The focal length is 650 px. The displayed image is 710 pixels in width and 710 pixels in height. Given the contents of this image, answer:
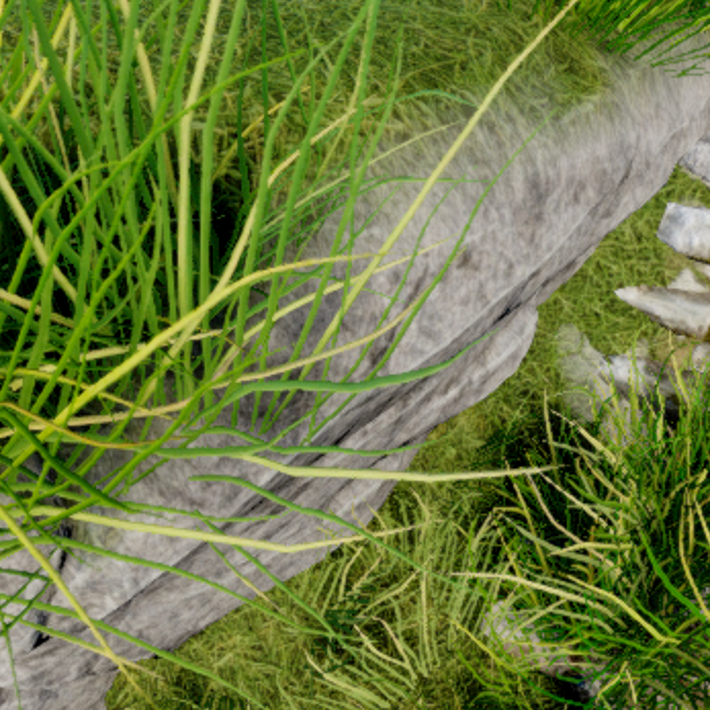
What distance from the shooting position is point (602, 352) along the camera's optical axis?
8.72 ft

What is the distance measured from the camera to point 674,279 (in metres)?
2.76

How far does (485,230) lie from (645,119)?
107 centimetres

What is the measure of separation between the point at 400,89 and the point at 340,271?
0.49 meters

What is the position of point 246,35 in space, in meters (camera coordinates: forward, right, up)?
(1.64, -0.25, 0.74)

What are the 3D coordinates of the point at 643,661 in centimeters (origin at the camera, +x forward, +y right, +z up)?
(194, 91, -97)

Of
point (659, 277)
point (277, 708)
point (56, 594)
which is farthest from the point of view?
point (659, 277)

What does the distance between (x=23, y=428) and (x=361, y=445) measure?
41.9 inches

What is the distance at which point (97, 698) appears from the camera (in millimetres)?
2132

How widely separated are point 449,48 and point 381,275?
0.75 meters

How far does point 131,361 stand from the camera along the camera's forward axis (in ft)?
2.40

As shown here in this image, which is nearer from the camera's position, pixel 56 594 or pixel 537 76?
pixel 56 594

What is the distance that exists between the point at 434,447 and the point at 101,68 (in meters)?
1.98

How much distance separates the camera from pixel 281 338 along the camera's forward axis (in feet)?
4.21

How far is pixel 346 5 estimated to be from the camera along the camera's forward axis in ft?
6.25

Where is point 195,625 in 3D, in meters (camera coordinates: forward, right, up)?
(2.06, -0.52, -0.89)

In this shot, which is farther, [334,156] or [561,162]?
[561,162]

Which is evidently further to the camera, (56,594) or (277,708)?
(277,708)

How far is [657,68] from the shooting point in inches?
94.9

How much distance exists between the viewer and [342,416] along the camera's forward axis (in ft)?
4.62

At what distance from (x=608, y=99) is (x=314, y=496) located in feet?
4.81

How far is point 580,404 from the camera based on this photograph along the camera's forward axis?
2584 mm

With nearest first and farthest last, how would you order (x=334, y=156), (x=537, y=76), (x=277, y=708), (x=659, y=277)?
1. (x=334, y=156)
2. (x=537, y=76)
3. (x=277, y=708)
4. (x=659, y=277)
